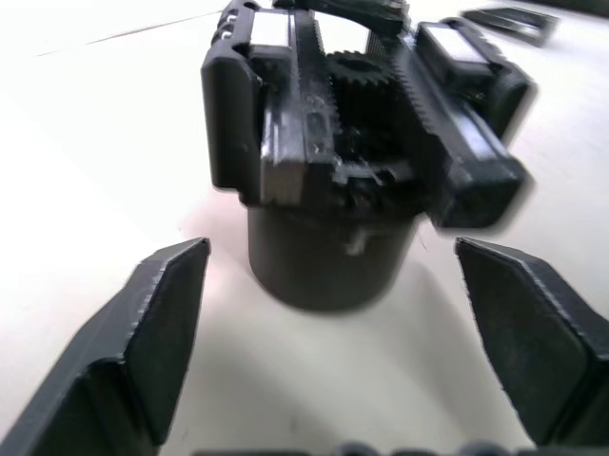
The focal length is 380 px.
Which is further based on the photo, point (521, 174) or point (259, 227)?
point (259, 227)

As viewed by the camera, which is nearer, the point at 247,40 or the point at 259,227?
the point at 247,40

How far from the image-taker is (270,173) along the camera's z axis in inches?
2.42

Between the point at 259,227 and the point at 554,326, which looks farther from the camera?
the point at 259,227

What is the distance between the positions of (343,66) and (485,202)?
0.041 m

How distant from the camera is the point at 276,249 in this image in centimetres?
9.8

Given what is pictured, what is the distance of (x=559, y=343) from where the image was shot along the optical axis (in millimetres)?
63

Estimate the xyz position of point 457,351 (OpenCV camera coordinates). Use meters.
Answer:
(0.040, 0.033, 0.097)

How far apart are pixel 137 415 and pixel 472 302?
7.5 cm

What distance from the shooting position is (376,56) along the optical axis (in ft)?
0.281

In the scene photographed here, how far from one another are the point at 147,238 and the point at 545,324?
0.347 ft

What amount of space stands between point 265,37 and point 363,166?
0.032 m

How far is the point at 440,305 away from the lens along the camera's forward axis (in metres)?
0.108

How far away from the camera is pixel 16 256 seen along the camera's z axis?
10.9 centimetres

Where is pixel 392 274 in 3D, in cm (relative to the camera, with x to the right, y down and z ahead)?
(2.6, 1.4, 10.9)

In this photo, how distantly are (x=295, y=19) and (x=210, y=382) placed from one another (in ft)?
0.282

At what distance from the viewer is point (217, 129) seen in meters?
0.071

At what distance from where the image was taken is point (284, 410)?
84 mm

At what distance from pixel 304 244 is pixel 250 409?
0.128 feet

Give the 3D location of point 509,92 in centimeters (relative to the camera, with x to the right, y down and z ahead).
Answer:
(3.9, -2.5, 7.1)

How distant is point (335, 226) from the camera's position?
79 millimetres
